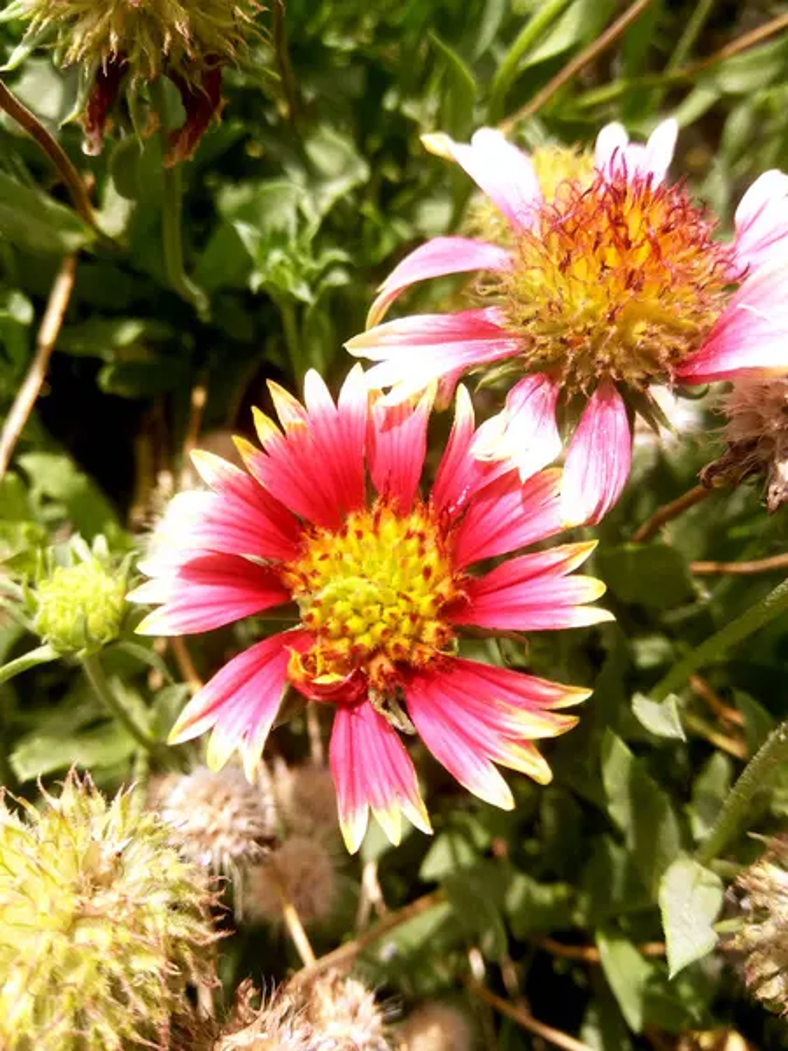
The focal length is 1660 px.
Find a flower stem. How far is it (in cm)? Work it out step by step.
Pixel: (174, 216)
Opposite edges: (154, 81), (202, 319)
Apparent size = sqrt((202 - 154)^2 + (319 - 81)^2) = 243 px
Real size: about 3.1 cm
Depth = focal length * real size / apparent size = 1660 * 3.1 / 243 = 21.2 cm
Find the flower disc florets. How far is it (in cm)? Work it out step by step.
Pixel: (613, 282)
Opposite edges: (506, 330), (713, 240)
Apparent size = sqrt((713 - 506)^2 + (330 - 240)^2) = 226 px
Real size: about 2.5 cm
Depth = focal length * real size / apparent size = 1660 * 2.5 / 226 = 18.4 cm
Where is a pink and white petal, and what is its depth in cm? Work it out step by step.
Pixel: (317, 452)
Opposite edges: (298, 514), (351, 370)
Apparent size = sqrt((351 - 298)^2 + (514 - 370)^2) = 153 px
Real size: about 1.7 cm
Depth = focal length * real size / apparent size = 1660 * 1.7 / 153 = 18.4 cm
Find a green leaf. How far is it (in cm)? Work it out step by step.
Pixel: (640, 811)
Opposite edges: (608, 729), (655, 897)
Apparent size = sqrt((655 - 608)^2 + (897 - 729)^2) = 174 px
Real size: about 2.1 cm
Depth = focal length * real size / apparent size = 1660 * 2.1 / 174 = 20.0 cm
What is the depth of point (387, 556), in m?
0.19
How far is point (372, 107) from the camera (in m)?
0.24
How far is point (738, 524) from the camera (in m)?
0.23
